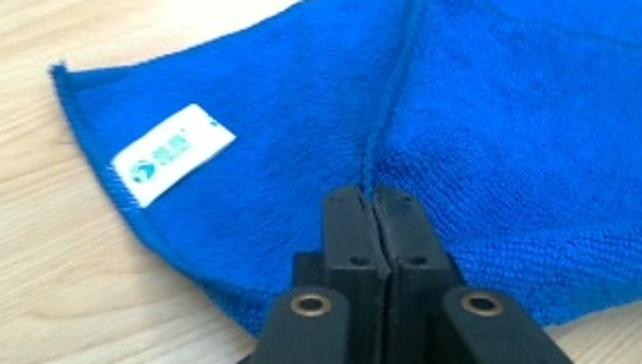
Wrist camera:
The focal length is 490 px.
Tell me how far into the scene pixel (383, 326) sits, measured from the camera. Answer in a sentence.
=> Along the camera's viewing axis, pixel (383, 326) is 80mm out.
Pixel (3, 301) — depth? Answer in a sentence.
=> The z-distance from the camera to pixel (3, 301) is 123mm.
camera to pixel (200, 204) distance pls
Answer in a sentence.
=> The camera is separated from pixel (200, 204) by 134mm.
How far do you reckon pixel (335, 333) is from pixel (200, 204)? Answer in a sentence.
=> The vector from pixel (335, 333) to pixel (200, 204) has a length of 80mm.
